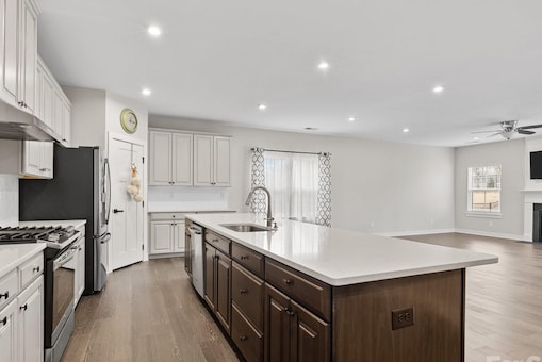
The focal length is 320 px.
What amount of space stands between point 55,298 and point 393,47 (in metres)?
3.62

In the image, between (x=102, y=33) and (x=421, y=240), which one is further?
(x=421, y=240)

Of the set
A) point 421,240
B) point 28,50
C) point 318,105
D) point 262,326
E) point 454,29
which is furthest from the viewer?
point 421,240

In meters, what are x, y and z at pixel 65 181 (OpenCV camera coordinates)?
(-2.29, 0.01, 3.40)

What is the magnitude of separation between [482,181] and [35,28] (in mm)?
10599

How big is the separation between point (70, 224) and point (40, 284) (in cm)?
138

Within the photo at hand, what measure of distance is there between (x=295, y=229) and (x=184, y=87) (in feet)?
9.33

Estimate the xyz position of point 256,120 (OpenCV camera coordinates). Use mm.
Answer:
(-318, -1218, 6457)

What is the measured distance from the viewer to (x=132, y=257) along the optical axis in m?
4.92

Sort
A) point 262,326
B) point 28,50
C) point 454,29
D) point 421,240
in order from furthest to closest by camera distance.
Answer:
point 421,240
point 454,29
point 28,50
point 262,326

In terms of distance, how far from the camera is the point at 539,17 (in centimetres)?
276

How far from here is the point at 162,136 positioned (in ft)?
18.7

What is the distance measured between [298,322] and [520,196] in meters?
9.37

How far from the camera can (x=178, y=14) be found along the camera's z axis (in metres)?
2.66

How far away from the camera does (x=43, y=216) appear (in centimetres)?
329

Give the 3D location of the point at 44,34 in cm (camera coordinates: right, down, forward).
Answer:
(-218, -140, 297)

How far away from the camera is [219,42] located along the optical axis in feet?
10.3

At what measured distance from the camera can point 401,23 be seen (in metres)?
2.85

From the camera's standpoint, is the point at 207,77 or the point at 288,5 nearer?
the point at 288,5

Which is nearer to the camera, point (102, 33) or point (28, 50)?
point (28, 50)

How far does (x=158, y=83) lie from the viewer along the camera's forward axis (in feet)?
14.1

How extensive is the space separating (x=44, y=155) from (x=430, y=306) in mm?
3430

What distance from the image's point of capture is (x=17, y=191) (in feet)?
10.4
